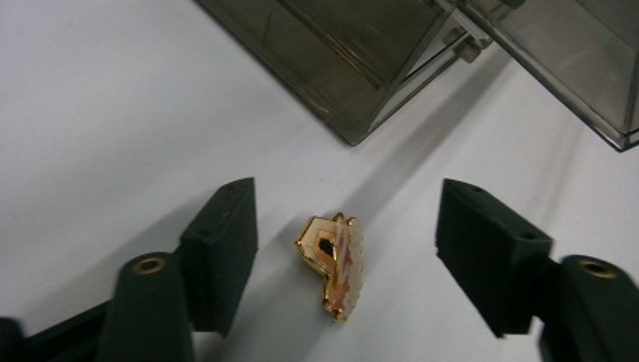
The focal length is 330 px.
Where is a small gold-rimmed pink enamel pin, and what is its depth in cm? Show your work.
Position in the image: (329, 243)
Opposite edges: (329, 220), (329, 311)
Size in pixels = 311 - 220 = 91 px
Physical size ~ 3.0 cm
Depth = focal length * physical size / size in pixels = 330 * 3.0 / 91 = 10.9 cm
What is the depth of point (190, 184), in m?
0.118
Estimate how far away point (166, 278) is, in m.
0.058
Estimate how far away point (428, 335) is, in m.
0.122
